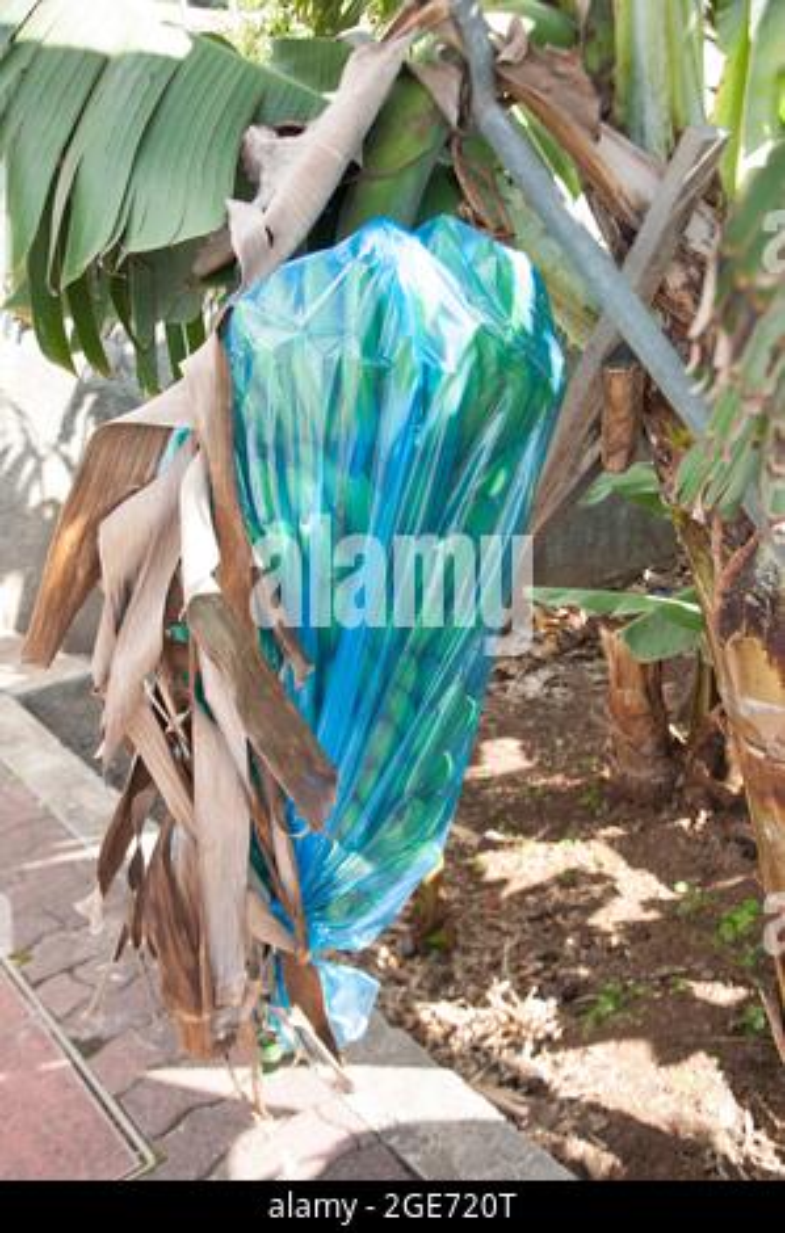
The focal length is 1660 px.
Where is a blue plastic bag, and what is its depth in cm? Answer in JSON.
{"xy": [392, 470], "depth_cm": 229.4}
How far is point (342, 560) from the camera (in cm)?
233.8
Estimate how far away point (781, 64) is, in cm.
229.2
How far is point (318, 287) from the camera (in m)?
2.255
